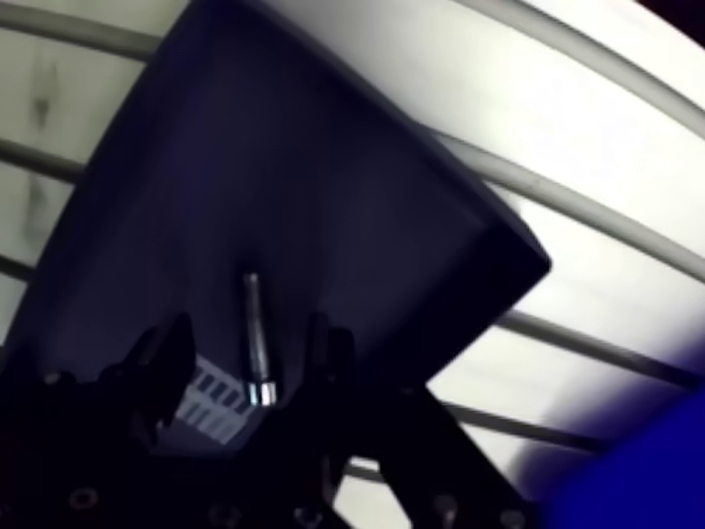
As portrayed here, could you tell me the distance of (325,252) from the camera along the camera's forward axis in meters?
0.18

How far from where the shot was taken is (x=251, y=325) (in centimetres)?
18.2

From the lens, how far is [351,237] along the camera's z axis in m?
0.18

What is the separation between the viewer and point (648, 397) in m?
0.22

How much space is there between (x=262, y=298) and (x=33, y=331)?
99 mm

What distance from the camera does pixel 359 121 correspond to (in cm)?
16.0

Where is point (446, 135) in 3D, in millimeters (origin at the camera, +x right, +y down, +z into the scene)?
(30, -41, 168)

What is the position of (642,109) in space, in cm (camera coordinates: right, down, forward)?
(9.9, -5.3, 15.9)

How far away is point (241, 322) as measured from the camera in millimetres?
191

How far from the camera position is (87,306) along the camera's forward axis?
0.618ft

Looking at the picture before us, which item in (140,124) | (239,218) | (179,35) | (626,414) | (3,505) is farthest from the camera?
(626,414)

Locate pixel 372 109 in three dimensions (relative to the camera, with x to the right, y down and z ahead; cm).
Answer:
(0.6, -4.7, 15.8)

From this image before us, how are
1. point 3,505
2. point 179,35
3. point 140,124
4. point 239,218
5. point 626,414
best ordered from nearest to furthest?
point 3,505 < point 179,35 < point 140,124 < point 239,218 < point 626,414

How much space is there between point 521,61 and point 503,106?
0.052 ft

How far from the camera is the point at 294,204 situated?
0.17 meters

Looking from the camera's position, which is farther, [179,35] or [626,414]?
[626,414]

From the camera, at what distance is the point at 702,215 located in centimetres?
17.6

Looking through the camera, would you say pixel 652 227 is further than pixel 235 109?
Yes

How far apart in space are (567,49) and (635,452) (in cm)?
18.1

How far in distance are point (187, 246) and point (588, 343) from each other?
0.538ft

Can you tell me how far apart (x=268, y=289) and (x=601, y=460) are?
0.18m

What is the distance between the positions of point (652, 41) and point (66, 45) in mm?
195

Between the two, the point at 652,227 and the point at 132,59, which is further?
the point at 652,227
